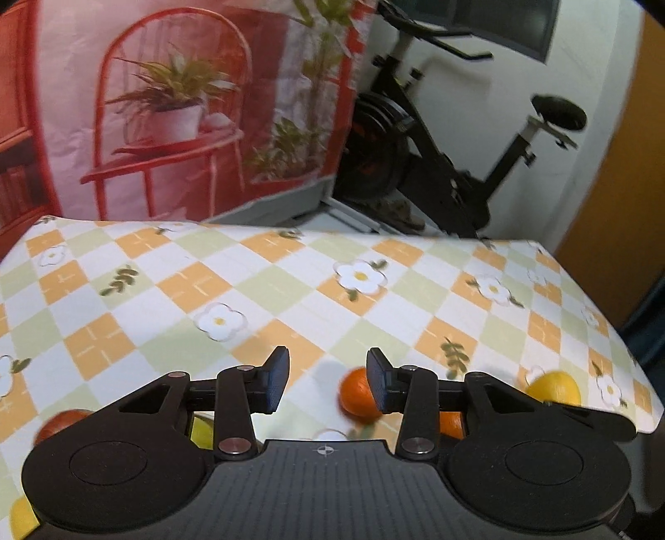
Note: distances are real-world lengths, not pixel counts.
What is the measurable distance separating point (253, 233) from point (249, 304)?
0.119 m

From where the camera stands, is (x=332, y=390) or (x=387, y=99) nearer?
(x=332, y=390)

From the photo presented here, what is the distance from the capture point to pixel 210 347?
235 mm

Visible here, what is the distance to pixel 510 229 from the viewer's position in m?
1.241

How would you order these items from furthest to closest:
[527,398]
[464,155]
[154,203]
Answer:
[464,155] → [154,203] → [527,398]

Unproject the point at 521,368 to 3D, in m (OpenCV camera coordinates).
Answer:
(0.204, 0.091, 0.268)

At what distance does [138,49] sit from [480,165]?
1.317m

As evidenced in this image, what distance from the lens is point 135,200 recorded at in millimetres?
628

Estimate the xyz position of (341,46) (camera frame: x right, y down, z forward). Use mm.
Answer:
(51, -788, 826)

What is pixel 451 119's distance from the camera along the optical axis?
3.862ft

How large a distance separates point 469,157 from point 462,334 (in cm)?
120.1

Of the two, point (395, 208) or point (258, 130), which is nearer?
point (258, 130)

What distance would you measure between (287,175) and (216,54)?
1.711 feet

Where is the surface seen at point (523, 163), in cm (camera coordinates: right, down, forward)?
(85.1, -50.5, 107.0)

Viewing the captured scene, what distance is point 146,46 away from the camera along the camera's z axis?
1.367 feet

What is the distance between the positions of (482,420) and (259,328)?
21.7 centimetres

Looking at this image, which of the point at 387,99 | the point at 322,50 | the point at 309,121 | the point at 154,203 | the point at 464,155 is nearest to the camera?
the point at 154,203

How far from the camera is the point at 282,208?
3.662 ft

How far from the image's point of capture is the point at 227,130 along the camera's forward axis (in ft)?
2.400

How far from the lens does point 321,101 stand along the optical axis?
0.934m

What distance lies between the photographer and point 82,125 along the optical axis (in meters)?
0.414

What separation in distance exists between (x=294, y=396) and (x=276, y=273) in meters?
0.138

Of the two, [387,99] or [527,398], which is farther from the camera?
[387,99]
